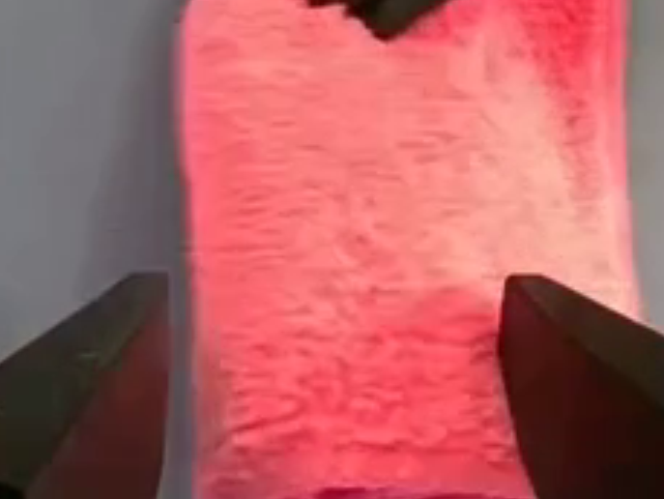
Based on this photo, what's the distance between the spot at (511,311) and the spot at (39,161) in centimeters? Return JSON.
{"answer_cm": 9.8}
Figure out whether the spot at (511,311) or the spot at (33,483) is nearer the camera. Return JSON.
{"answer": "spot at (33,483)"}
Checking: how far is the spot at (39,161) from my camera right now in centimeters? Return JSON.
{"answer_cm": 16.8}
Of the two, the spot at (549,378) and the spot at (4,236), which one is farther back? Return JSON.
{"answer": "spot at (4,236)"}
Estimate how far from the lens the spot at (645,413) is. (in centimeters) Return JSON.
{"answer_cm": 7.9}
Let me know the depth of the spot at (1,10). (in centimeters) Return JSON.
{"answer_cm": 17.3}
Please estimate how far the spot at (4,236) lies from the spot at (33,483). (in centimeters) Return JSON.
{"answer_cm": 10.7}
